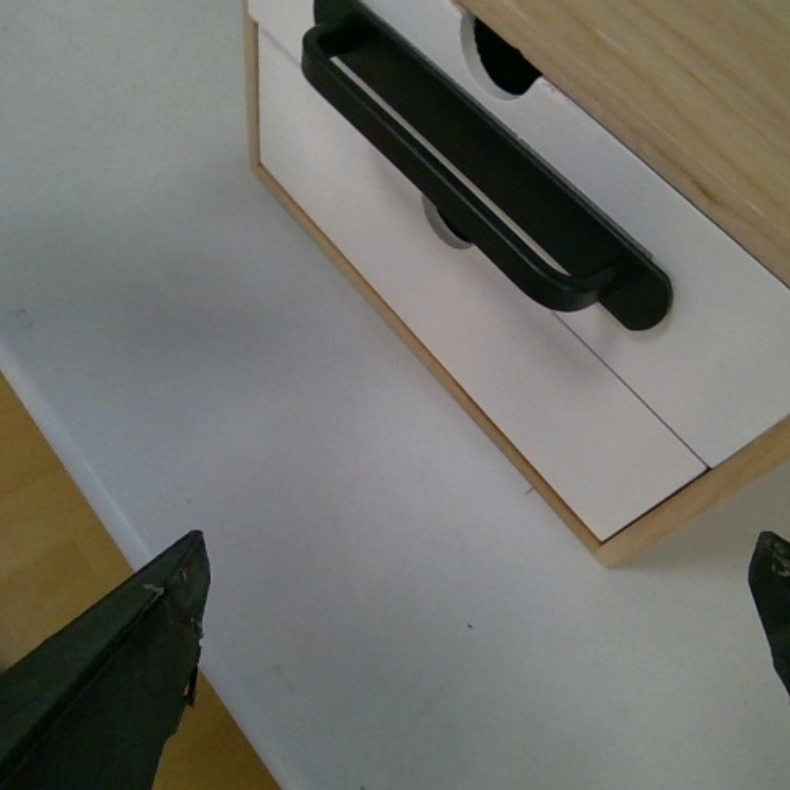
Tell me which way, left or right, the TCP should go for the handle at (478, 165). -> right
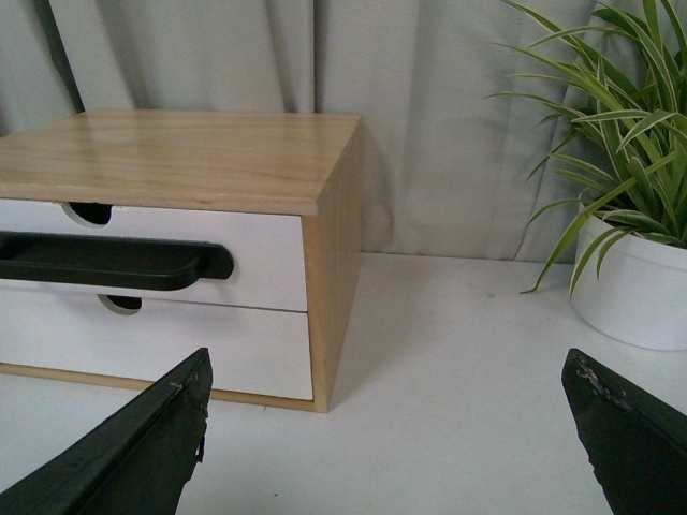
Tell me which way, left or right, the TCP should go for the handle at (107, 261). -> left
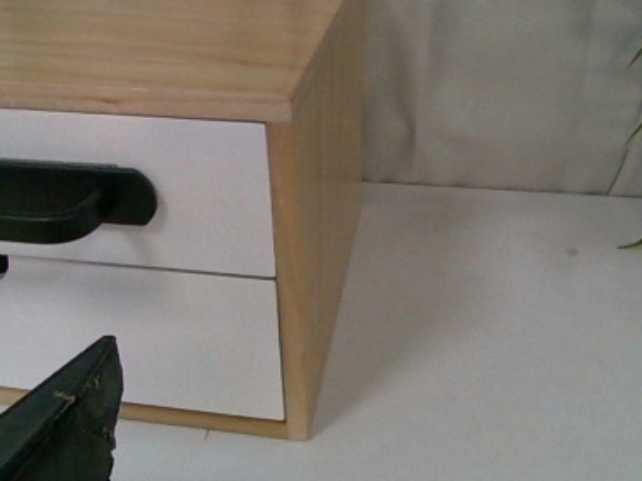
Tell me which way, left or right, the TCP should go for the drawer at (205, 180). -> left
